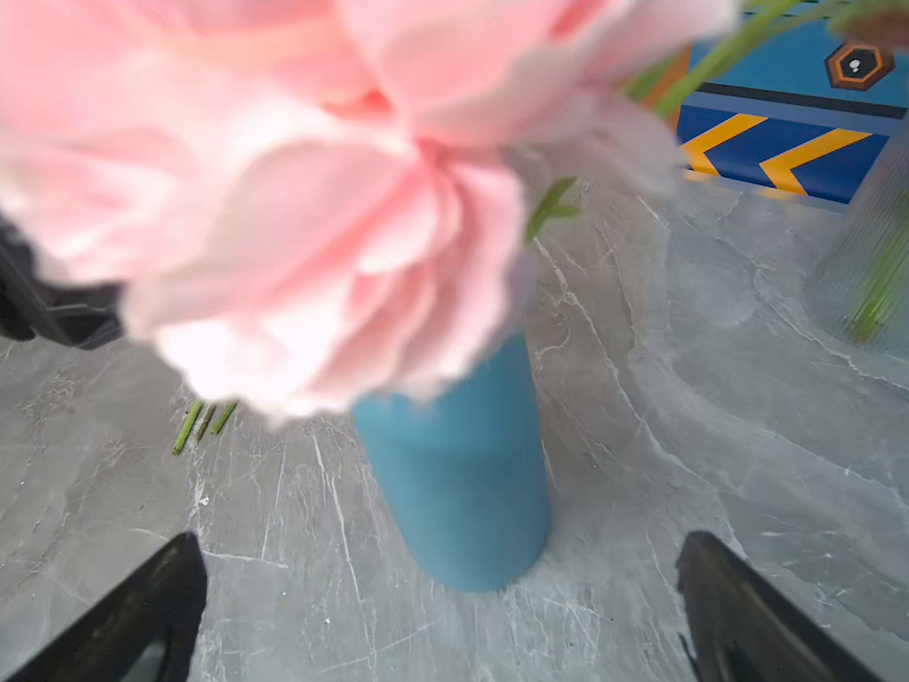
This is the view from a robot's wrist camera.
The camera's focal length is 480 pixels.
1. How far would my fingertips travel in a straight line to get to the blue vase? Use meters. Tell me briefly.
Something like 0.090 metres.
